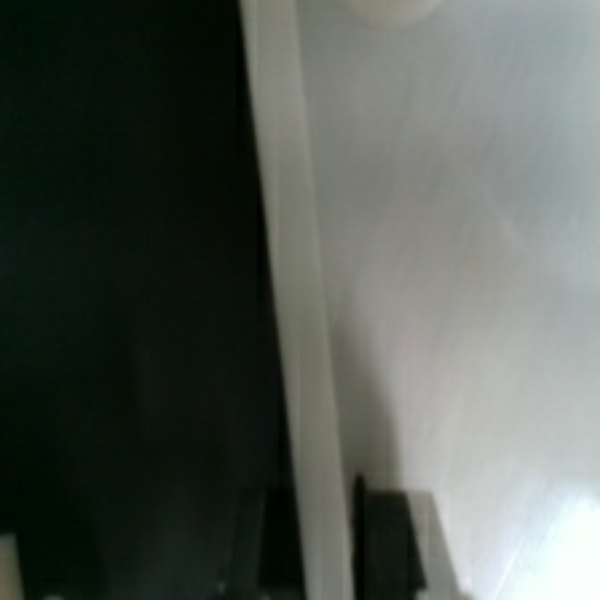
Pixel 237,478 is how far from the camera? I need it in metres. 0.096 m.
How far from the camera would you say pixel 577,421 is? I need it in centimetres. 9.0 cm.
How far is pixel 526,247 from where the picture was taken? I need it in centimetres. 8.7 cm.
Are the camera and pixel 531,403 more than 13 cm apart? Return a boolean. False
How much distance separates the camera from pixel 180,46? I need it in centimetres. 8.7 cm.
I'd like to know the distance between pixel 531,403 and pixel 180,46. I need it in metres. 0.084 m.
